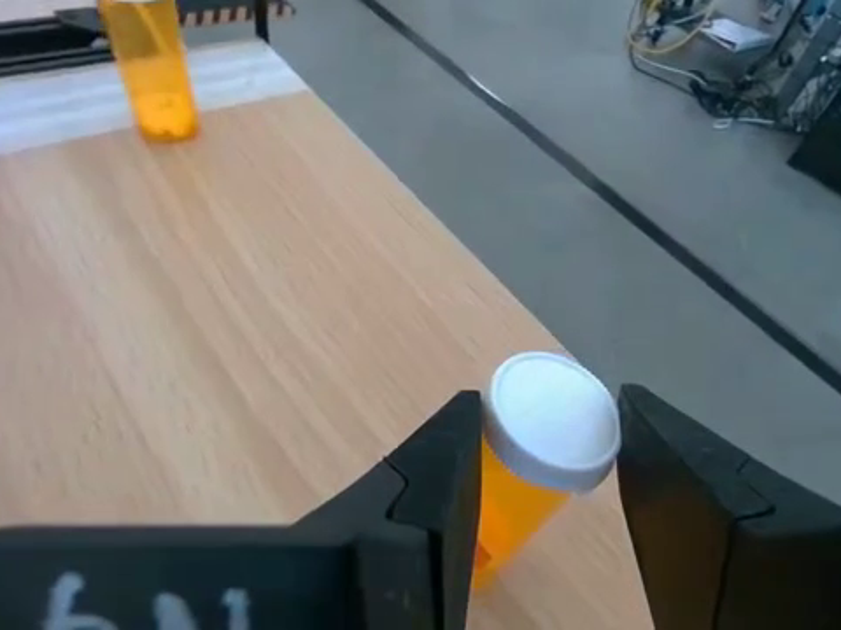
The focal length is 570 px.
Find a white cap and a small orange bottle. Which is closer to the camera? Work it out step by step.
White cap: at (554, 434), depth ≈ 10.2 cm
Small orange bottle: at (169, 123), depth ≈ 21.7 cm
Depths: 10.2 < 21.7
Answer: white cap
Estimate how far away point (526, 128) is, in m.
2.15
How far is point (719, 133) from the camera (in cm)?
243.8
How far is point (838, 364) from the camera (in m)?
1.68
